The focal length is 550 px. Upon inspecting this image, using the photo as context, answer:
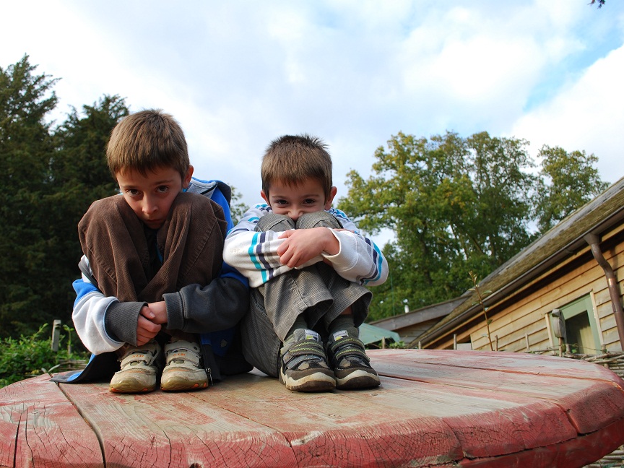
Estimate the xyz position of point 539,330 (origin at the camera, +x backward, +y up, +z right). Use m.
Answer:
(-8.37, -1.47, 3.45)

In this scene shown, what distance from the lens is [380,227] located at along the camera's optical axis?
26807mm

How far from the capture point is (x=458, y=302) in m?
16.8

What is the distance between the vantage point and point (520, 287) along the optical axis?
846 centimetres

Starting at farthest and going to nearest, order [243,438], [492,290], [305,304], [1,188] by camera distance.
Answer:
[1,188]
[492,290]
[305,304]
[243,438]

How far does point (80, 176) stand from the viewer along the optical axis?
67.3ft

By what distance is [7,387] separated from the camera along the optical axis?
1.61 meters

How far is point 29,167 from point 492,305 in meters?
17.0

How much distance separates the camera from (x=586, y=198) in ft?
87.6

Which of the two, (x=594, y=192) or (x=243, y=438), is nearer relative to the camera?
(x=243, y=438)

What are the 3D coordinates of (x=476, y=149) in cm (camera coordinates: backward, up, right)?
(-2909, 446, 870)

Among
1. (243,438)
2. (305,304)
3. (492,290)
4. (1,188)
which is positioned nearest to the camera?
(243,438)

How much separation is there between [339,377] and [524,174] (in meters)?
29.6

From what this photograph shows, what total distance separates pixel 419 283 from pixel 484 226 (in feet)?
13.8

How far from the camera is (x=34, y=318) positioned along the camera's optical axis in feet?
57.2

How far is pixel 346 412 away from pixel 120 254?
0.88m

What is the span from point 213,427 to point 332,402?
333 mm

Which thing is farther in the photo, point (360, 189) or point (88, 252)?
point (360, 189)

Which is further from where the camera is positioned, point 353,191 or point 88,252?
point 353,191

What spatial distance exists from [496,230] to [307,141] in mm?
26440

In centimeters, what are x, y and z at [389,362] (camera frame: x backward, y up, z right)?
(-215, -51, 31)

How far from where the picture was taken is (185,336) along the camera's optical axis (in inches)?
63.4

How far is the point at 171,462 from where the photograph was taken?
2.47 ft
